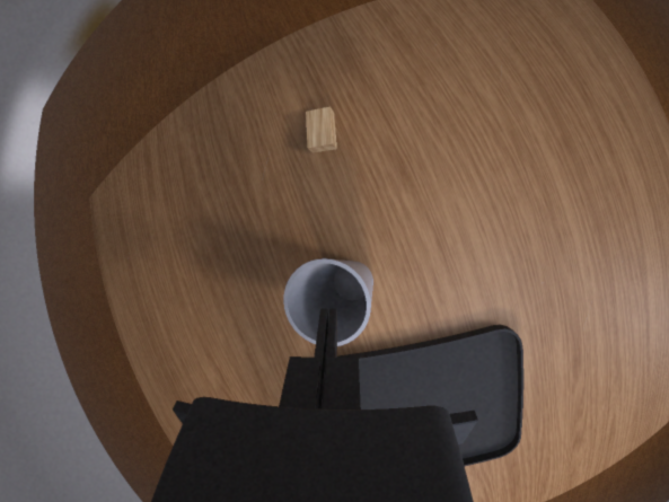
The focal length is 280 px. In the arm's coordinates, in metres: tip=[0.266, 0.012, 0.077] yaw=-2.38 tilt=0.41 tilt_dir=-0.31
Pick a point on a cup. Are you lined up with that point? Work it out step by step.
Cup: pixel (329, 294)
Spot straight below the gripper: (363, 284)
Offset right in the picture ~ -0.032 m
Offset up in the picture ~ -0.008 m
Picture right, in the arm's axes = (cos(yaw), sin(yaw)) = (cos(-2.38), sin(-2.38)) = (-0.724, -0.690)
Picture up, in the arm's axes = (-sin(yaw), cos(yaw)) = (0.690, -0.724)
Move = offset right * picture right + offset up * picture up = -0.032 * (-0.724, -0.690) + (-0.008) * (0.690, -0.724) = (0.018, 0.028) m
Target = tip + move = (0.266, 0.012) + (0.018, 0.028) = (0.284, 0.040) m
Length of the move = sqrt(0.018**2 + 0.028**2) = 0.033 m
Lined up (within 0.02 m)? 0.033 >= 0.02, so no
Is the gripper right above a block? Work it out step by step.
Block: pixel (320, 130)
Spot straight below the gripper: (363, 284)
Offset right in the picture ~ -0.046 m
Offset up in the picture ~ 0.172 m
Picture right, in the arm's axes = (cos(yaw), sin(yaw)) = (cos(-2.38), sin(-2.38)) = (-0.724, -0.690)
Picture up, in the arm's axes = (-sin(yaw), cos(yaw)) = (0.690, -0.724)
Move = offset right * picture right + offset up * picture up = -0.046 * (-0.724, -0.690) + 0.172 * (0.690, -0.724) = (0.152, -0.093) m
Target = tip + move = (0.266, 0.012) + (0.152, -0.093) = (0.418, -0.081) m
Length of the move = sqrt(0.152**2 + (-0.093)**2) = 0.178 m
Lined up (within 0.02 m)? 0.178 >= 0.02, so no
